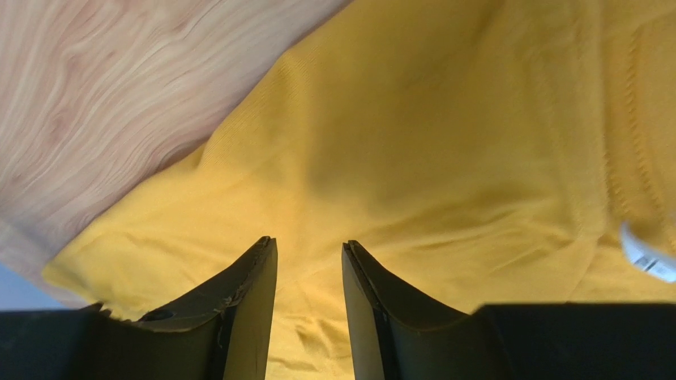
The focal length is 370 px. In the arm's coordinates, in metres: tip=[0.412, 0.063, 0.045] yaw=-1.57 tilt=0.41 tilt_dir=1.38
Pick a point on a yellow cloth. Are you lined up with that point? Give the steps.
Yellow cloth: pixel (450, 134)
Where the gripper would land: (333, 196)
Offset right in the picture ≈ 0.041 m
Offset up in the picture ≈ 0.045 m
Picture right, in the arm's axes = (cos(yaw), sin(yaw)) = (cos(-1.57), sin(-1.57)) = (0.001, -1.000)
Picture up, in the arm's axes = (-sin(yaw), cos(yaw)) = (1.000, 0.001)
Move = offset right × picture right + offset up × picture up = 0.041 × (0.001, -1.000) + 0.045 × (1.000, 0.001) = (0.045, -0.041) m
Target = tip + move = (0.412, 0.063) + (0.045, -0.041) = (0.457, 0.022) m
Distance to move = √(0.045² + (-0.041)²) = 0.061 m
Lined up (within 0.02 m)? 0.061 ≥ 0.02, so no
